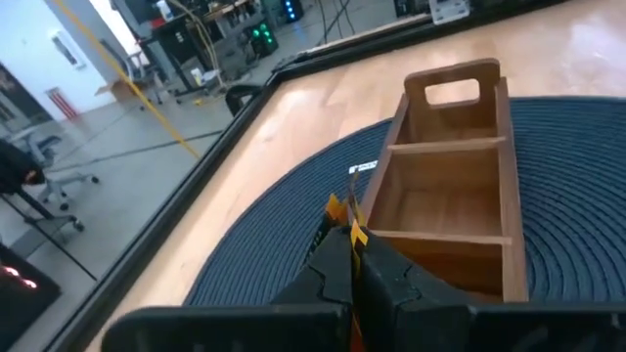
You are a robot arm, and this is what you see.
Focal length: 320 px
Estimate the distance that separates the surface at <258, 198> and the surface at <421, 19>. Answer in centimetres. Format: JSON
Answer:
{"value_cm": 44}
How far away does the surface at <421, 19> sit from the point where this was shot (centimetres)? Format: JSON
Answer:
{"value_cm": 54}
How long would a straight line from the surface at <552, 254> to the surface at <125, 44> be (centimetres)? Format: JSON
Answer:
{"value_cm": 560}
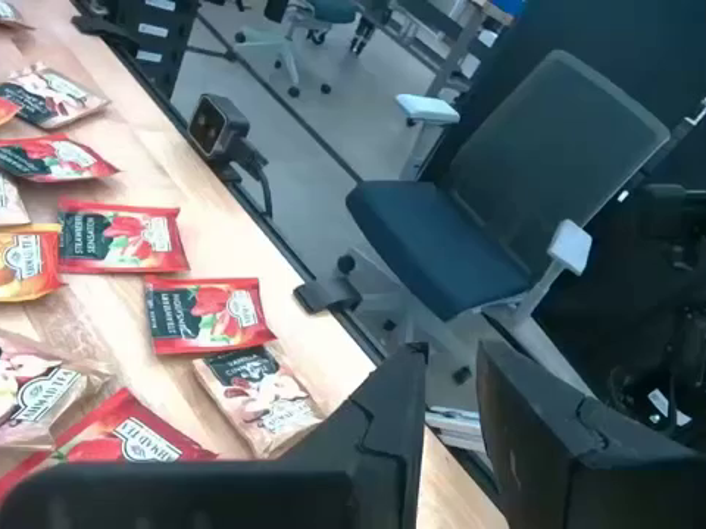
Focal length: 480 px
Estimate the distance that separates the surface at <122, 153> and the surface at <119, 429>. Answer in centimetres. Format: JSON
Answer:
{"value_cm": 25}
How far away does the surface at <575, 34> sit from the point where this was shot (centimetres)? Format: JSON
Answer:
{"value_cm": 109}
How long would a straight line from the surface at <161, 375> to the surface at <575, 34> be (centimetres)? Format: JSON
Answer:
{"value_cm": 120}
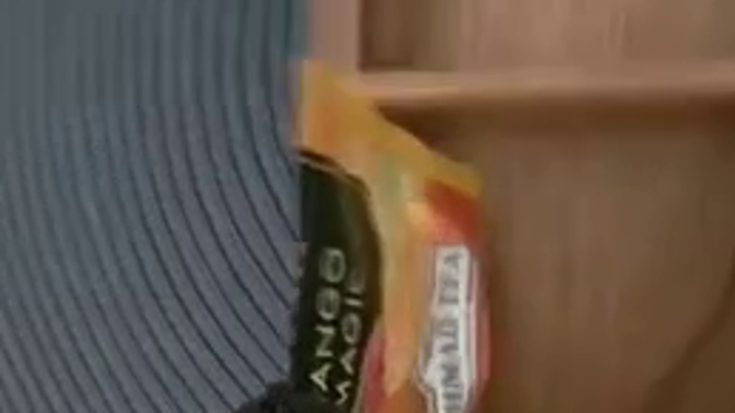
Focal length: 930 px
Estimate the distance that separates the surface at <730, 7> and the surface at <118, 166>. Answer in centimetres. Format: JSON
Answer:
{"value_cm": 13}
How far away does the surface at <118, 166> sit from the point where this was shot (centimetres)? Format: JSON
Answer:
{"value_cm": 21}
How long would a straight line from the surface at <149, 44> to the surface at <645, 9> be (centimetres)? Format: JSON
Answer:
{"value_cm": 10}
